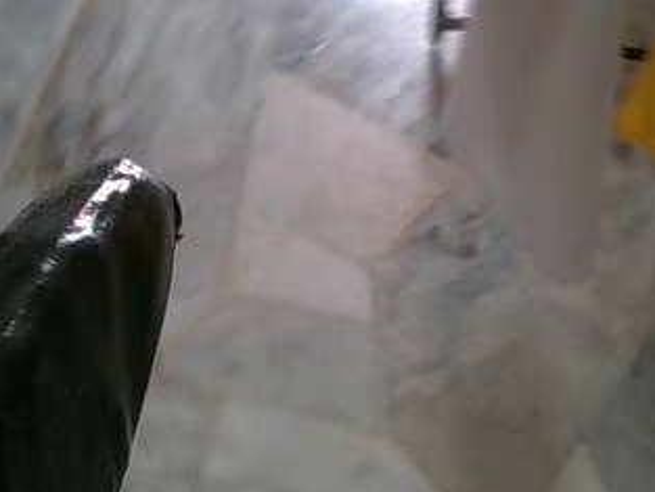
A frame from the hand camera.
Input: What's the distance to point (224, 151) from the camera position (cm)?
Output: 114.5 centimeters
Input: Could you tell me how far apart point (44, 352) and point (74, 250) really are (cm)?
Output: 1.2 centimeters
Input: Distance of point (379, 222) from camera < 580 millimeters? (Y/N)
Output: N
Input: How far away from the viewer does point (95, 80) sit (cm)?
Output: 124.4 centimeters
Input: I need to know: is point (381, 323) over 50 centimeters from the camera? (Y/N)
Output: Y
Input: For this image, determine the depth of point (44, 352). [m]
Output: 0.069 meters
